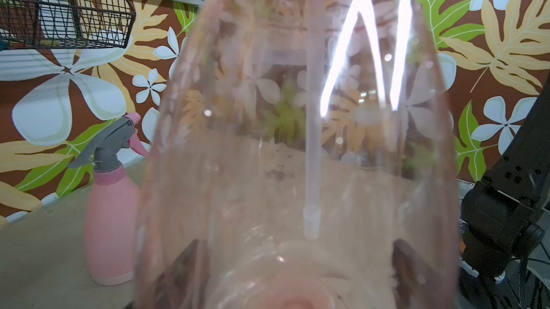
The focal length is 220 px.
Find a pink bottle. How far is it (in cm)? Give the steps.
Pixel: (115, 194)
Endpoints: (103, 129), (130, 279)
Apparent size = √((130 − 103)² + (279 − 129)²) = 152 px
True size ≈ 19.7 cm
Depth = focal length × true size ÷ apparent size = 220 × 19.7 ÷ 152 = 28.5 cm
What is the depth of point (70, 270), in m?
0.308
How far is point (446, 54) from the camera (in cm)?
54.1
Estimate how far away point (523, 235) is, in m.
0.306
